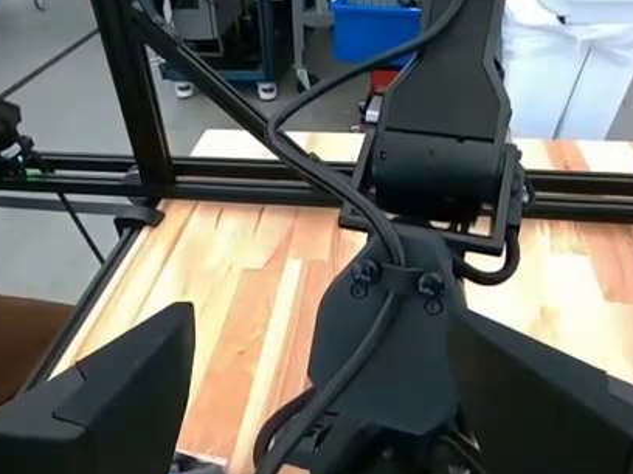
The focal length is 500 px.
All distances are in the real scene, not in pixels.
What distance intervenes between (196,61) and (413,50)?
34.8 cm

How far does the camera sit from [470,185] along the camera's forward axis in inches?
9.36

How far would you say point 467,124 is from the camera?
0.242m

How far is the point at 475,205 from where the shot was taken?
0.241 meters

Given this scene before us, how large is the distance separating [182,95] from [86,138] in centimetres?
57.3

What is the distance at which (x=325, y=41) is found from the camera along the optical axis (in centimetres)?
276.5

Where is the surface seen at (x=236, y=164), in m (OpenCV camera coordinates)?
(-0.108, -0.096, 0.667)

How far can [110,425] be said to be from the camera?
61 millimetres

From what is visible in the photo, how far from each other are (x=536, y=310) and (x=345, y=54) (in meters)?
1.658

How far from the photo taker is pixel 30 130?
2.432 metres

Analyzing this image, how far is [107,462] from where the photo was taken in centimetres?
6.1

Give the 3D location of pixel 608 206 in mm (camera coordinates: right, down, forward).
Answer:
(321, -33, 580)

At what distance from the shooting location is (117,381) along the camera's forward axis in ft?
0.219

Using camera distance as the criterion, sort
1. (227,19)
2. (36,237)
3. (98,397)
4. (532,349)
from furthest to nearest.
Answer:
1. (227,19)
2. (36,237)
3. (532,349)
4. (98,397)

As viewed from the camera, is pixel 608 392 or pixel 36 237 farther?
pixel 36 237

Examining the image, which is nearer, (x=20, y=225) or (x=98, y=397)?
(x=98, y=397)

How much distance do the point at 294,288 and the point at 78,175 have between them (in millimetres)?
373

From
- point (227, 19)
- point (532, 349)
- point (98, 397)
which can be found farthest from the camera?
point (227, 19)

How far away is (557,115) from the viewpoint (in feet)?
5.736

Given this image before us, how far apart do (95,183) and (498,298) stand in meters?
0.513

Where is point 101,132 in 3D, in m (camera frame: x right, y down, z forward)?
(-1.052, -0.512, 2.381)

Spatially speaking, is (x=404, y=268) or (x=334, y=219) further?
(x=334, y=219)

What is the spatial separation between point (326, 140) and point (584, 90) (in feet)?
4.222
